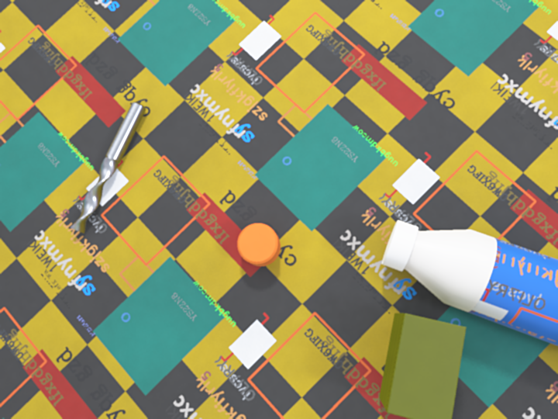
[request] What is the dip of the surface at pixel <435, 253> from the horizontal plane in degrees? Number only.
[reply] 22
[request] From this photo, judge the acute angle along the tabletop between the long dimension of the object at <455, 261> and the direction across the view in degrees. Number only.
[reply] 21
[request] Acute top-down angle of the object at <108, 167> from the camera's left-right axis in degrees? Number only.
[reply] 66
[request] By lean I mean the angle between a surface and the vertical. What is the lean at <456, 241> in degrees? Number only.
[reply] 52
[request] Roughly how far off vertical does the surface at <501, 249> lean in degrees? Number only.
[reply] 50
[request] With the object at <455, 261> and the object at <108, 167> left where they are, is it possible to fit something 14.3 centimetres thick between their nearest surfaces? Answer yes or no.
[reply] yes
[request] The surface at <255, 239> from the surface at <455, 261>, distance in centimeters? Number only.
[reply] 12.7
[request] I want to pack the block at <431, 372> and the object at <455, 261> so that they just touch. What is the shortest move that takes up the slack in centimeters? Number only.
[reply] 1.1
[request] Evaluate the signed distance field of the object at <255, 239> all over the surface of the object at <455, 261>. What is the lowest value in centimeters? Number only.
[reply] 6.9
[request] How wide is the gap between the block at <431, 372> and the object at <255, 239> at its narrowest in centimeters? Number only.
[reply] 8.8
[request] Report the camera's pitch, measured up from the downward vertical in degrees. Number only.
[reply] 13
